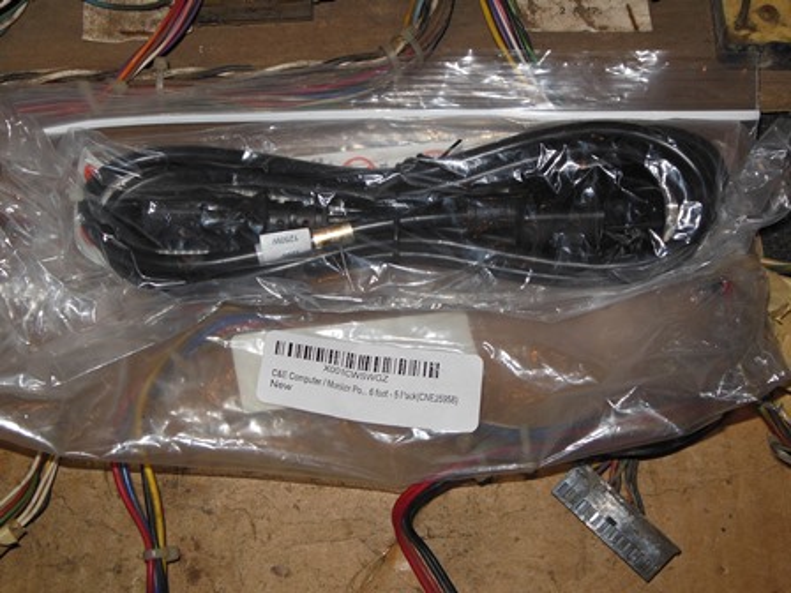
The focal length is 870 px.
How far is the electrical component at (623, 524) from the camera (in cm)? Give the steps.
Edges: (565, 474), (664, 567)
Real size ≈ 3.9 cm
Size in the image = √((664 - 565)² + (567 - 474)²) = 136 px
Distance = focal length × real size / size in the image = 870 × 3.9 / 136 = 24.9 cm
